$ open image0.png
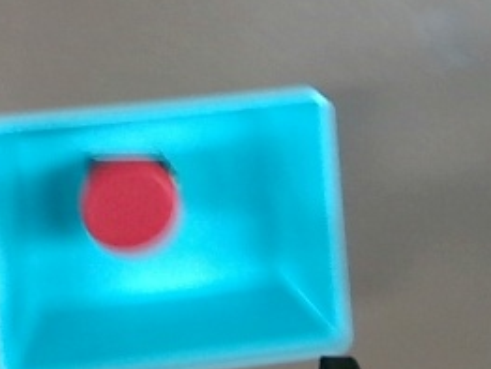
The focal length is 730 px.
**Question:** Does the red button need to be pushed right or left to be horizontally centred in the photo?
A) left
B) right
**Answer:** B) right

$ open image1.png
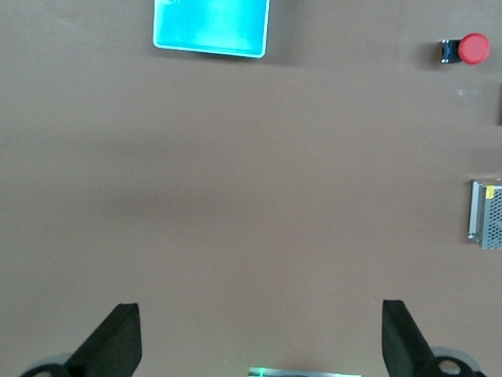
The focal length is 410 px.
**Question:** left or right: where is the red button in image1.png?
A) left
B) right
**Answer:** B) right

